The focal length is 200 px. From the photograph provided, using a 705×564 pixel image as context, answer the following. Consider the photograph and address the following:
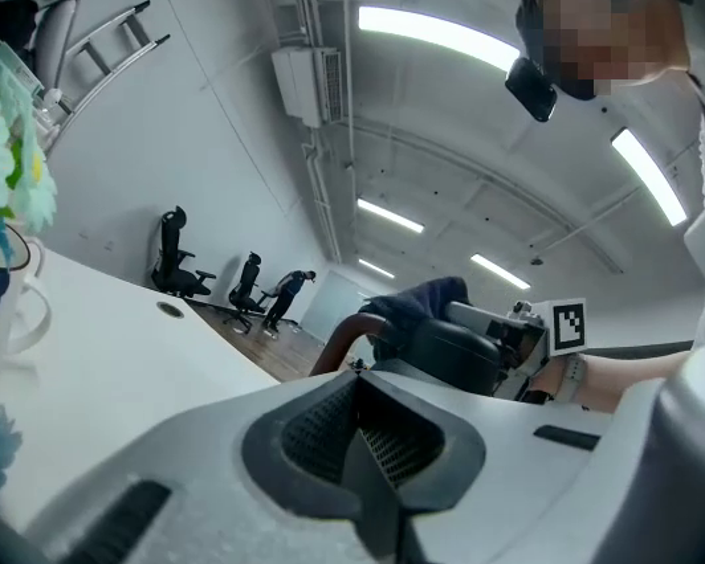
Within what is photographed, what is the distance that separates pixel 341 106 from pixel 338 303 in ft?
16.088

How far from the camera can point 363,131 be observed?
247.6cm

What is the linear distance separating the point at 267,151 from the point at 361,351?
16.120 feet

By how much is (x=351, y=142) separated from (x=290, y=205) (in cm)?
184.4

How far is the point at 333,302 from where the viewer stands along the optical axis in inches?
236.35

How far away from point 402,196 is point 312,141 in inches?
79.20

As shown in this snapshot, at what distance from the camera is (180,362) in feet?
0.768

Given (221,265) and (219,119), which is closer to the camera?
(219,119)

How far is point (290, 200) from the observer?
11.972 feet

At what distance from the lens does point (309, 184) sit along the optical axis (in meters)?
3.958

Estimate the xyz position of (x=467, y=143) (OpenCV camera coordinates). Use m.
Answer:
(1.450, -1.748, 1.996)

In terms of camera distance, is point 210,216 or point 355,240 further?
point 355,240

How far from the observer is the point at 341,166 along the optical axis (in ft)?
11.244

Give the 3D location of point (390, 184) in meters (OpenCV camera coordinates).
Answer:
(0.724, -1.876, 3.561)

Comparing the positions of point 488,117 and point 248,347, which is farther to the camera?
point 248,347

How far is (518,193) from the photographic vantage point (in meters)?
2.151

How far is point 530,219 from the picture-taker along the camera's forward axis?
8.004 feet

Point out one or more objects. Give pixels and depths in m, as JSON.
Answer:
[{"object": "kettle", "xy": [453, 351], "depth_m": 0.150}]
